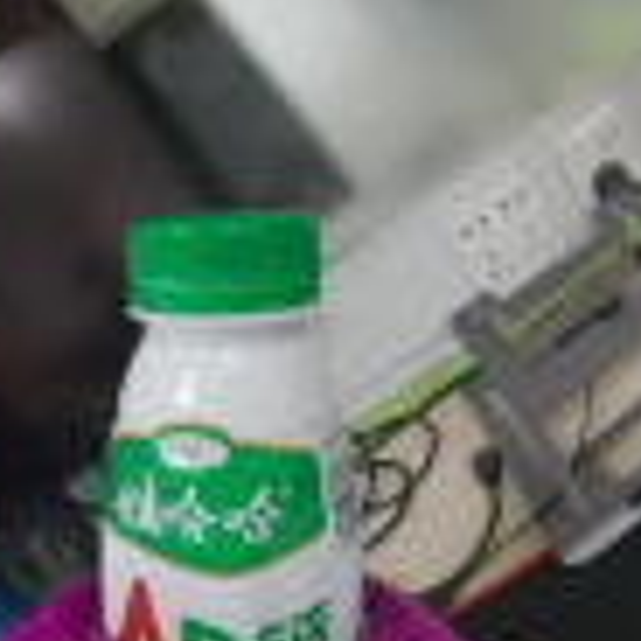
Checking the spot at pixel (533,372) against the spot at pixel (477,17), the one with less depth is the spot at pixel (533,372).
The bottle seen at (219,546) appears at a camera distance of 93mm.
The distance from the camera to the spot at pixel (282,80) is 462mm.
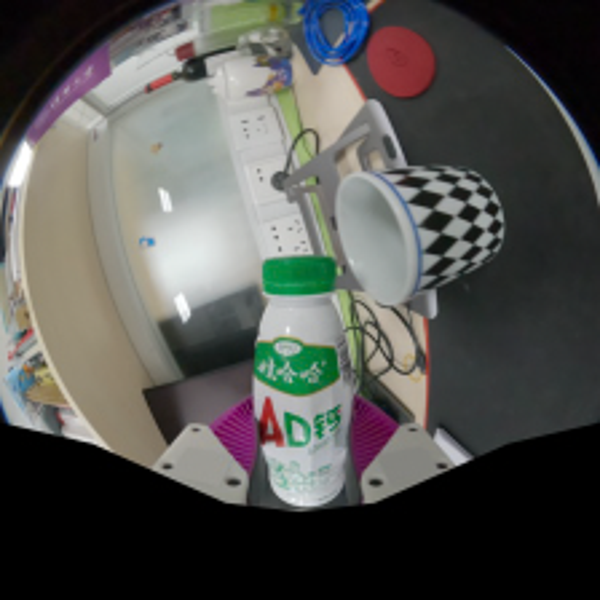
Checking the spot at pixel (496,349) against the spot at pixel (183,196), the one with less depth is the spot at pixel (496,349).
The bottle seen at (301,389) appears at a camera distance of 94mm.
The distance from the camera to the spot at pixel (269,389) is 98mm.
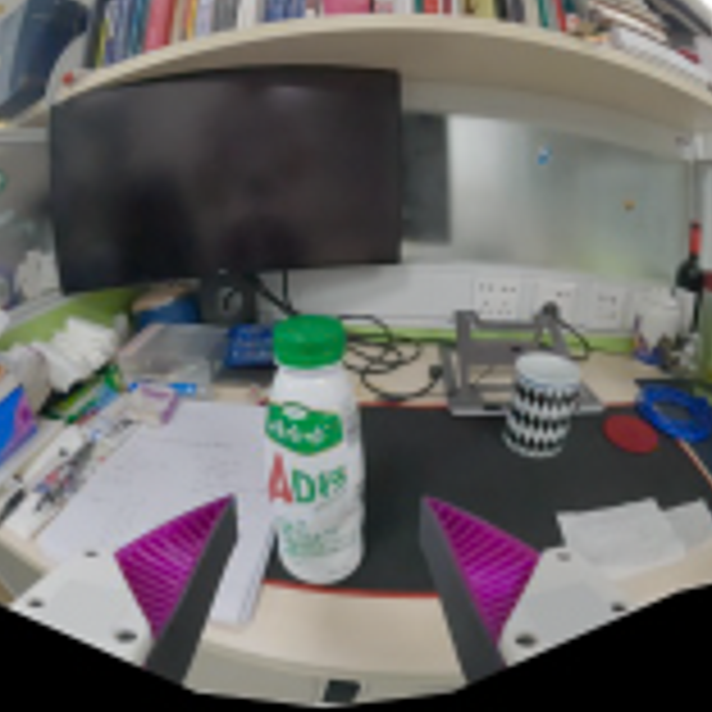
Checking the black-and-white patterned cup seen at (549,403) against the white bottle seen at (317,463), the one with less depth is the white bottle.
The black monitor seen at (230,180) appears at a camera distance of 520mm.
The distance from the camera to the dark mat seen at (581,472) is 370mm.
